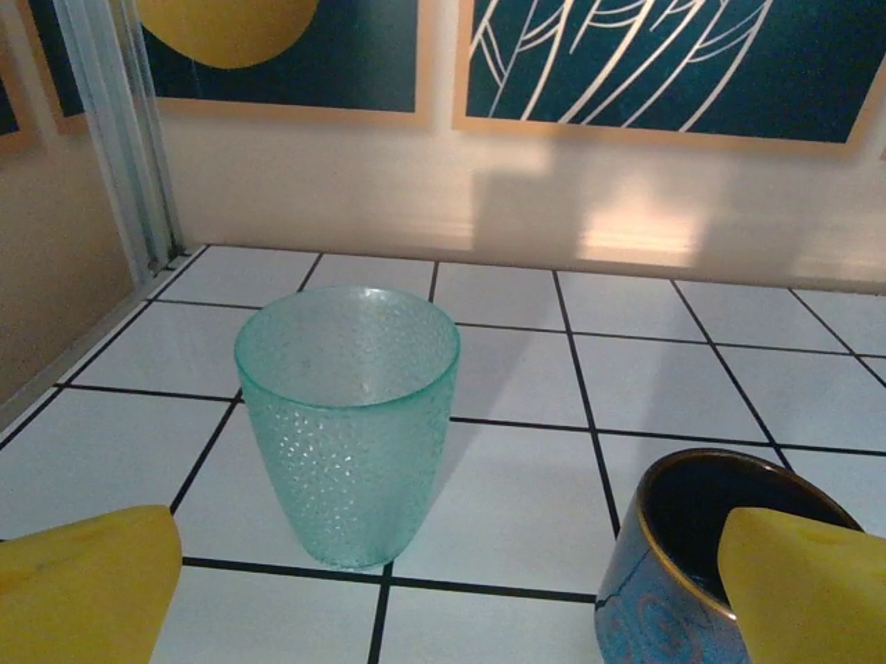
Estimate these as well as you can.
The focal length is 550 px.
Operator: right or left: to end up in the horizontal centre of the frame, which way does the dark cup at <662, 612> move?
A: right
B: left
Robot: B
Operator: Pretend the robot grabs the dark cup at <662, 612> and brings it to the teal cup at <346, 367>. Does the gripper carry it left or right in the frame?
A: right
B: left
Robot: B
Operator: With respect to the camera, is the teal cup at <346, 367> moved farther or closer when it's brought to the dark cup at <662, 612>?
A: farther
B: closer
Robot: B
Operator: In the image, should the dark cup at <662, 612> move up or down to reach the teal cup at <346, 367>?
A: down
B: up
Robot: B
